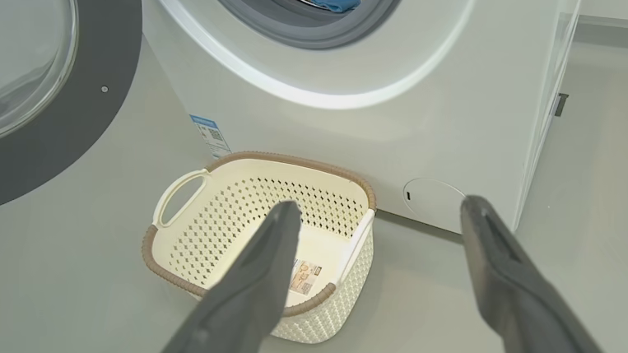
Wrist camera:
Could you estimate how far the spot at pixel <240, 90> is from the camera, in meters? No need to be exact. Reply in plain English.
Looking through the camera, the spot at pixel <240, 90> is about 0.61m away.
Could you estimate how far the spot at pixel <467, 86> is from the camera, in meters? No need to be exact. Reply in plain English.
Looking through the camera, the spot at pixel <467, 86> is about 0.39m away.
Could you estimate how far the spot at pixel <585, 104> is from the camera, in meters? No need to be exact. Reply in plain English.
Looking through the camera, the spot at pixel <585, 104> is about 0.73m away.
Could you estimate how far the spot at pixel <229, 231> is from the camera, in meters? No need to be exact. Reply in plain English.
Looking through the camera, the spot at pixel <229, 231> is about 0.68m away.
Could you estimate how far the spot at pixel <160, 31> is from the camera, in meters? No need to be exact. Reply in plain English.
Looking through the camera, the spot at pixel <160, 31> is about 0.61m away.
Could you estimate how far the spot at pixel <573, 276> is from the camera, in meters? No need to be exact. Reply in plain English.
Looking through the camera, the spot at pixel <573, 276> is about 0.51m away.
